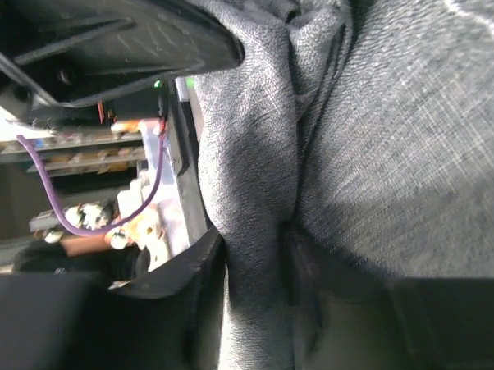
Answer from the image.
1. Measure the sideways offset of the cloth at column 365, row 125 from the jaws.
Right: 1.3 in.
